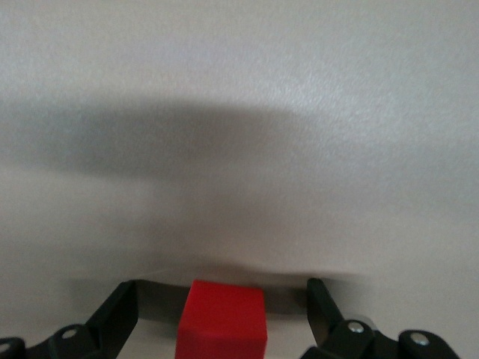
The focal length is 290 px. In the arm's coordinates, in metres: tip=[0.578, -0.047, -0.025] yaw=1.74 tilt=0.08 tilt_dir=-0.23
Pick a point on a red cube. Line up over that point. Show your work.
Red cube: pixel (223, 318)
Spot straight below the gripper: (222, 286)
Gap right in the picture ≈ 0.005 m
Gap up in the picture ≈ 0.012 m, after correcting for the viewing angle (in raw pixels, the point is below the landing spot)
Picture right, in the arm's axes = (cos(yaw), sin(yaw)) = (cos(1.74), sin(1.74)) = (-0.168, 0.986)
Picture up, in the arm's axes = (-sin(yaw), cos(yaw)) = (-0.986, -0.168)
Move = gap right * picture right + gap up * picture up = 0.005 * (-0.168, 0.986) + 0.012 * (-0.986, -0.168) = (-0.013, 0.003) m
New position = tip + move = (0.578, -0.047) + (-0.013, 0.003) = (0.565, -0.044) m
Distance to move = sqrt((-0.013)^2 + 0.003^2) = 0.013 m
Lined up before the move (within 0.02 m)? 0.013 < 0.02, so yes
